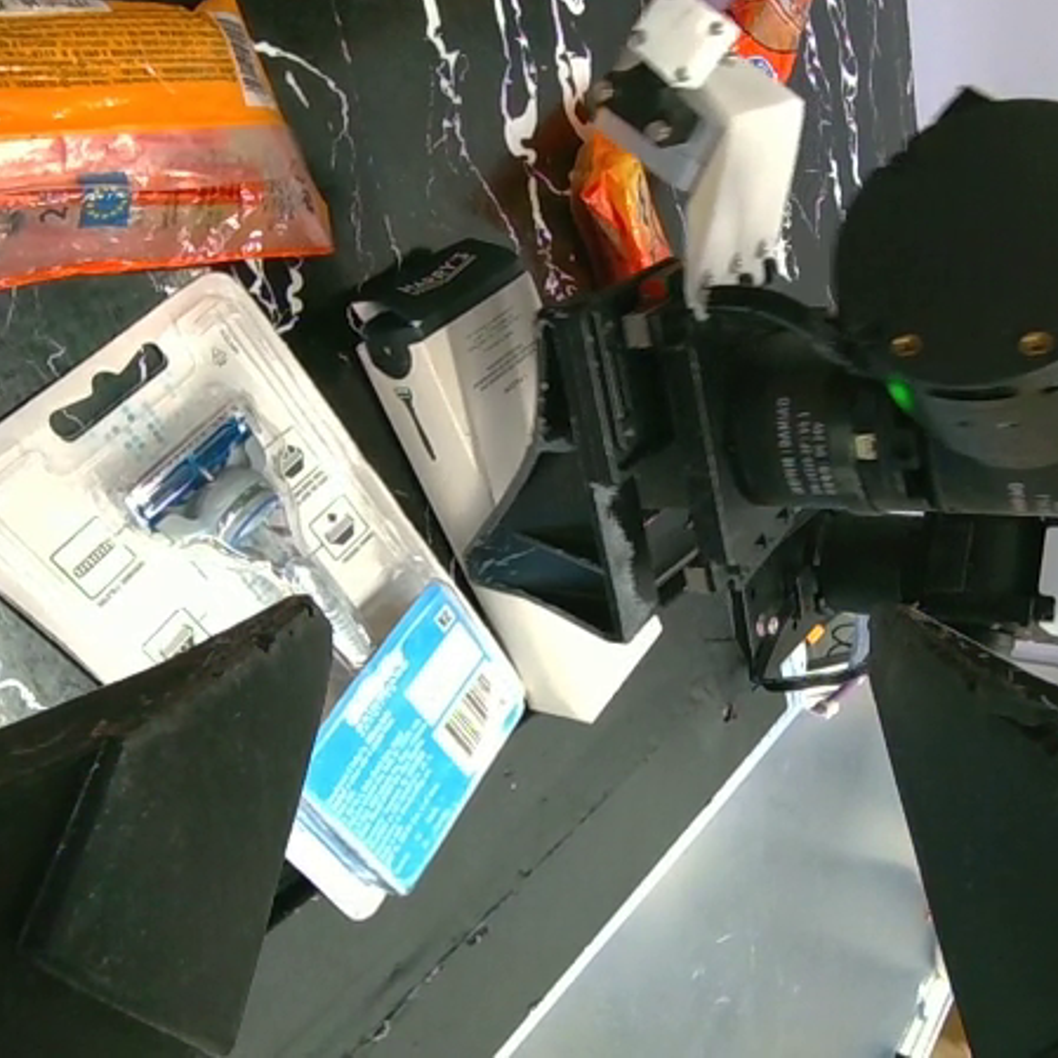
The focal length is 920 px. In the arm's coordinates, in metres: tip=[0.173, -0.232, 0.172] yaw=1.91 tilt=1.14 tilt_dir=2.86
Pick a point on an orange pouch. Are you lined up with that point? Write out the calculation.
Orange pouch: pixel (50, 137)
Spot straight below the gripper: (139, 553)
Offset right in the picture ≈ -0.032 m
Offset up in the picture ≈ 0.096 m
Picture right, in the arm's axes = (cos(yaw), sin(yaw)) = (cos(1.91), sin(1.91)) = (-0.333, 0.943)
Picture up, in the arm's axes = (-sin(yaw), cos(yaw)) = (-0.943, -0.333)
Move = offset right × picture right + offset up × picture up = -0.032 × (-0.333, 0.943) + 0.096 × (-0.943, -0.333) = (-0.080, -0.062) m
Target = tip + move = (0.173, -0.232) + (-0.080, -0.062) = (0.093, -0.294) m
Length of the move = √((-0.080)² + (-0.062)²) = 0.101 m
Lined up (within 0.02 m)? 0.101 ≥ 0.02, so no
